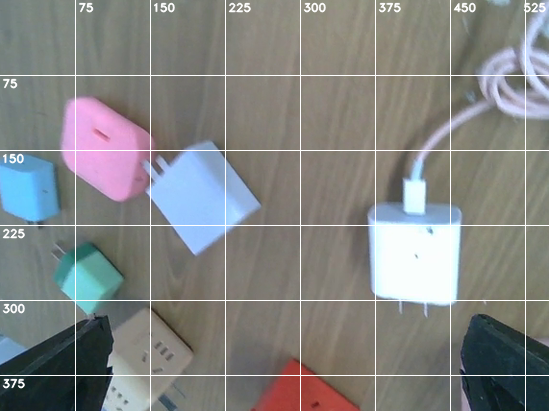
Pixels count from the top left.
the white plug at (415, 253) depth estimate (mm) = 175
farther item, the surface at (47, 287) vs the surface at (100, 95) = surface at (47, 287)
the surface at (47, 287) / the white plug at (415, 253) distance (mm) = 357
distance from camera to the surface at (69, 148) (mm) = 267
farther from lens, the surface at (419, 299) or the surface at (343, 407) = surface at (343, 407)
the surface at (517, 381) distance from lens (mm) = 72
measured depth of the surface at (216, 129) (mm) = 231
